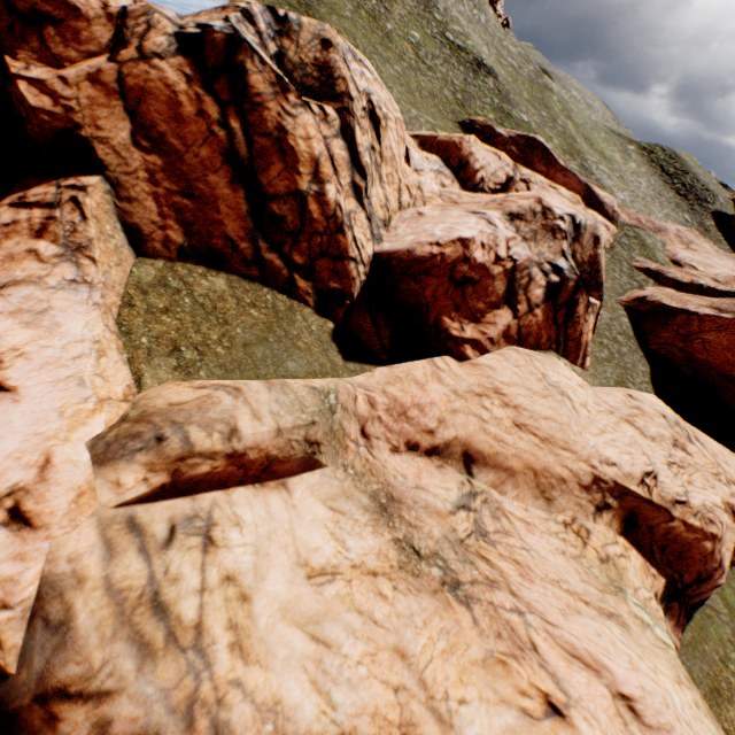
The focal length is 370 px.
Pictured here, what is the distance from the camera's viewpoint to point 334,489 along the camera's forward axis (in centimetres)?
1142

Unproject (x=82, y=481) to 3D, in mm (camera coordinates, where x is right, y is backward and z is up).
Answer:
(-6158, -7930, -2466)

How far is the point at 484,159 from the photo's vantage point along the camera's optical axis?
26406 mm

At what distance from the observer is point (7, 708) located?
19.2 feet

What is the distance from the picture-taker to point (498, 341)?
17.2 metres

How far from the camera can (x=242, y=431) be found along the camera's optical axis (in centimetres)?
948

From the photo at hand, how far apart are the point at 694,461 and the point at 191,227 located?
23.8m

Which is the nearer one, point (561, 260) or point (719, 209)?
point (561, 260)

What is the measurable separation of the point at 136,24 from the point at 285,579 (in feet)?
62.8

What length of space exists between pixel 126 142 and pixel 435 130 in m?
26.4

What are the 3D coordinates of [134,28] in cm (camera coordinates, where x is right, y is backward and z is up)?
(-840, -1328, 1226)

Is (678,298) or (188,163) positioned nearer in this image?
(188,163)

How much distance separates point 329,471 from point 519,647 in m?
6.59

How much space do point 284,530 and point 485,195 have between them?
24235 mm

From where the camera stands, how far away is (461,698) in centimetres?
734

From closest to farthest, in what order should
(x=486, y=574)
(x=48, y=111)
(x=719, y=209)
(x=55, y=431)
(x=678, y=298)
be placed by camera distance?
(x=55, y=431)
(x=486, y=574)
(x=48, y=111)
(x=678, y=298)
(x=719, y=209)

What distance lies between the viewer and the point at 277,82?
14.2m

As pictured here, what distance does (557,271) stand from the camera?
59.8 ft

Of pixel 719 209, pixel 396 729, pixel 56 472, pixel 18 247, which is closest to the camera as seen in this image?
pixel 396 729

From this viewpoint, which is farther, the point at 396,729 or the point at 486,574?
the point at 486,574

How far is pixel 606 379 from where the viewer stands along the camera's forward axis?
75.9ft

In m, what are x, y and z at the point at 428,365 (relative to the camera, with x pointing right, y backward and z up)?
(2.59, -15.47, 0.07)

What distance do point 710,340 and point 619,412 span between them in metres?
13.8
